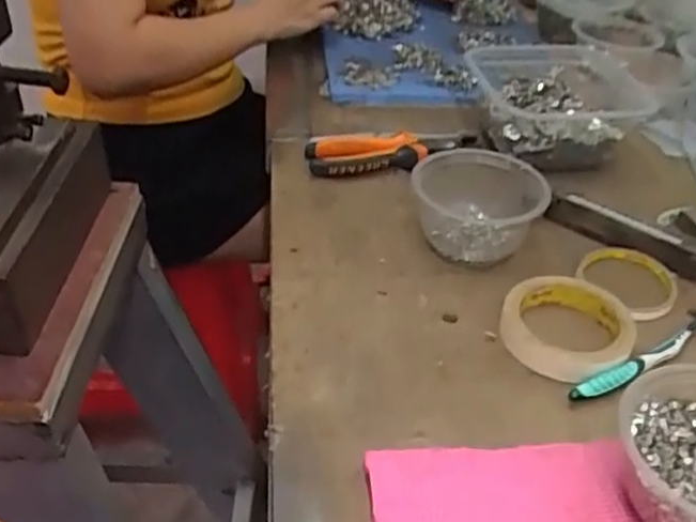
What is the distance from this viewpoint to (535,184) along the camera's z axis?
0.656 m

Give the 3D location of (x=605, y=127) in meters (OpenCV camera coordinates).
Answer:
(0.258, -0.133, 0.722)

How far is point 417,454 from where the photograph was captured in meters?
0.454

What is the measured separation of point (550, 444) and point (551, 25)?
2.838ft

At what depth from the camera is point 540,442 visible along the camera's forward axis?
46.7 cm

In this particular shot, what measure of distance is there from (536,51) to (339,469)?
0.546 meters

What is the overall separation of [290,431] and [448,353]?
0.134 meters

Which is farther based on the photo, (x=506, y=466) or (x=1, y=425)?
(x=1, y=425)

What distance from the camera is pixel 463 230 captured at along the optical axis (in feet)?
2.068

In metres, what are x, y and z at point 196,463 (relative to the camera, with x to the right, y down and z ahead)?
(-0.209, 0.280, 1.026)

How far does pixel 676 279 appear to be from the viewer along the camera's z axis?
0.614 m

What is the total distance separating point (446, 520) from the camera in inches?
16.40

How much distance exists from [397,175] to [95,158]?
0.940ft

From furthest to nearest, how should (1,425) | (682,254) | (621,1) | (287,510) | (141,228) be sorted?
(621,1), (141,228), (682,254), (1,425), (287,510)

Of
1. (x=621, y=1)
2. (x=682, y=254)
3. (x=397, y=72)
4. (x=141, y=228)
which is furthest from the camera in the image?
(x=621, y=1)

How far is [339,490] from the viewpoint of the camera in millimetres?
444

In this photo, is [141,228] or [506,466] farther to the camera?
[141,228]

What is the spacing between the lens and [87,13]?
2.620ft

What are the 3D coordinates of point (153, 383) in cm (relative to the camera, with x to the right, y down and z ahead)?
(-23.2, 14.6, 89.0)

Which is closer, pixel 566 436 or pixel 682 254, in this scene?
pixel 566 436

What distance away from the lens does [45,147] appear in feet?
2.077

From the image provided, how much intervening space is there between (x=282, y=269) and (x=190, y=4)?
1.519ft

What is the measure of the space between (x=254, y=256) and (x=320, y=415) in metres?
0.589
